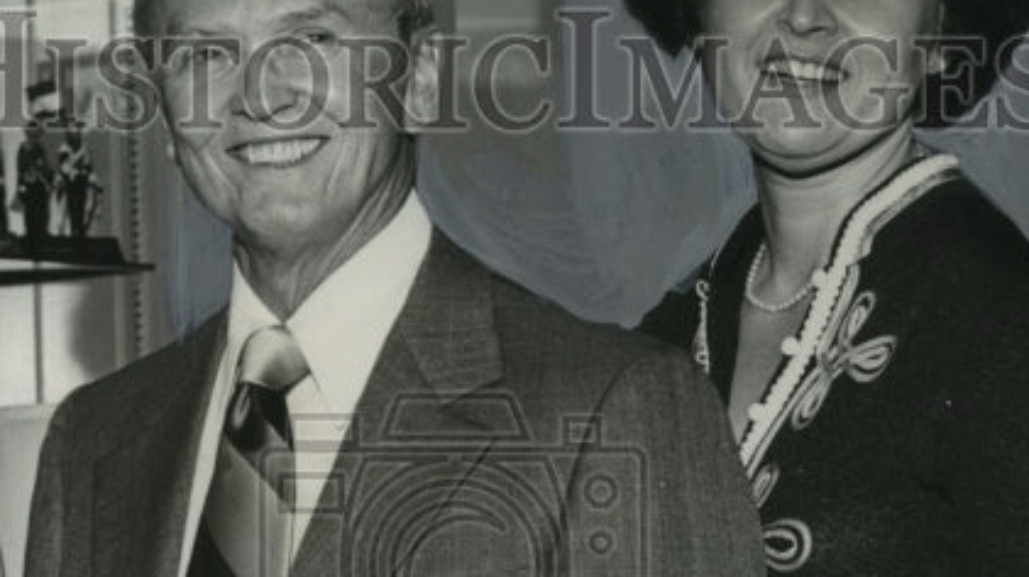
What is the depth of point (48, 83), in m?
3.12
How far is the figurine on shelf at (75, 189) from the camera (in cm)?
311.1
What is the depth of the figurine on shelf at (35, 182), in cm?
311.5
